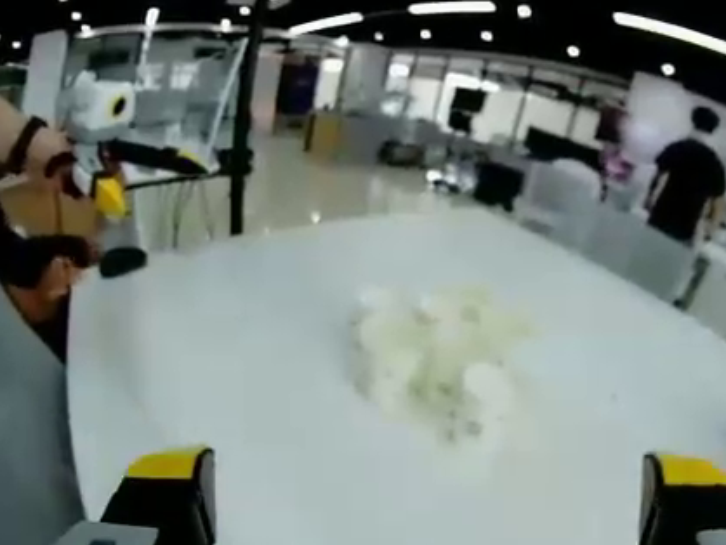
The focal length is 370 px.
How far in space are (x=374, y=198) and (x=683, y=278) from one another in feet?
12.12

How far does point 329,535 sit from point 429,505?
9.5 cm

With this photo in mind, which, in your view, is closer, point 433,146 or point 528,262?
point 528,262

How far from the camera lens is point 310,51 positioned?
5.71 metres

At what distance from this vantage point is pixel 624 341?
0.56 m

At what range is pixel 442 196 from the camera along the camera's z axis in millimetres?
4738

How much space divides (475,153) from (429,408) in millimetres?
5574

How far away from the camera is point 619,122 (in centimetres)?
229.4

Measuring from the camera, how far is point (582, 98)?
4614 millimetres

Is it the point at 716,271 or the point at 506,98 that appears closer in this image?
the point at 716,271

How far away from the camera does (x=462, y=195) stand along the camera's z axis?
4962 millimetres

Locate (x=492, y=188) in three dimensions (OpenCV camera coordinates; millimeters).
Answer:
(1645, -1115, 4496)

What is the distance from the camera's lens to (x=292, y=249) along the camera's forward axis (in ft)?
2.37

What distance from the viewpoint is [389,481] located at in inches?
11.72

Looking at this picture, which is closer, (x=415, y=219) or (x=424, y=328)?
(x=424, y=328)

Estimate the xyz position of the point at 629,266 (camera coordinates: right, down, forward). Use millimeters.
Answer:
(770, -29, 874)

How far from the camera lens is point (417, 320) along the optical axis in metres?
0.42

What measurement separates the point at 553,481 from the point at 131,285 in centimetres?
65.3

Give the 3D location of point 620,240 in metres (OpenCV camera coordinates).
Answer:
(0.755, -0.108, 0.899)

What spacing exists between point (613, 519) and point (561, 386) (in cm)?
21.7

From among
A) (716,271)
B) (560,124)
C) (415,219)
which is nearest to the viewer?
(415,219)

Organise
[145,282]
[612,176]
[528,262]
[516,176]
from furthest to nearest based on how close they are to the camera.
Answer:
[516,176] → [612,176] → [528,262] → [145,282]

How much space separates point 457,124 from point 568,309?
4.56m
